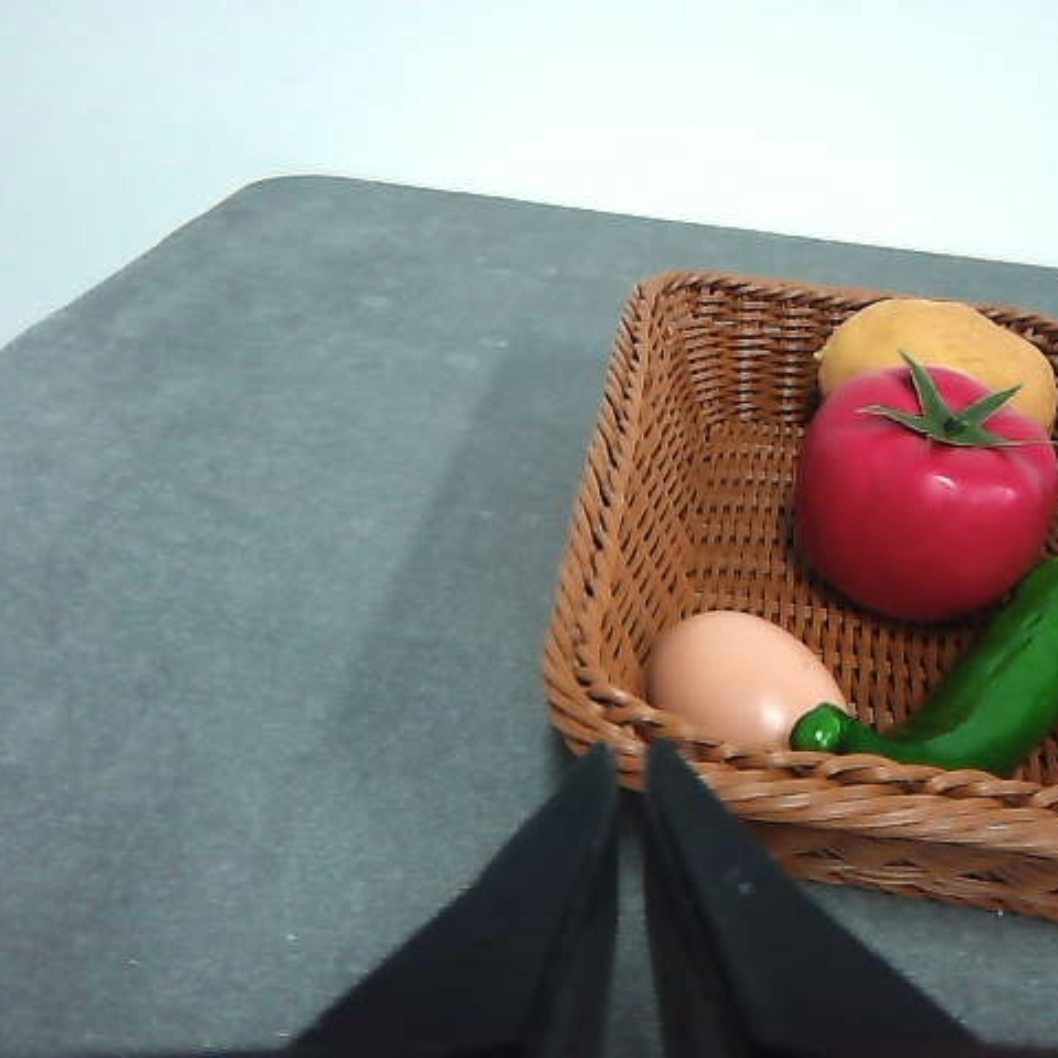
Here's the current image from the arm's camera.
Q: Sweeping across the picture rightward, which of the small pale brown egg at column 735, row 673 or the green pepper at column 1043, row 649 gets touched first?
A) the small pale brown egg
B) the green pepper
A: A) the small pale brown egg
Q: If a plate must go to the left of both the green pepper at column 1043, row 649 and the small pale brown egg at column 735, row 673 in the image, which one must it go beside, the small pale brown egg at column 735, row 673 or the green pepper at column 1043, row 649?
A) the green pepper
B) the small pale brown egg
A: B) the small pale brown egg
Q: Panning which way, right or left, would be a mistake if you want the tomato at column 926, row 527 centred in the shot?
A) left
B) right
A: A) left
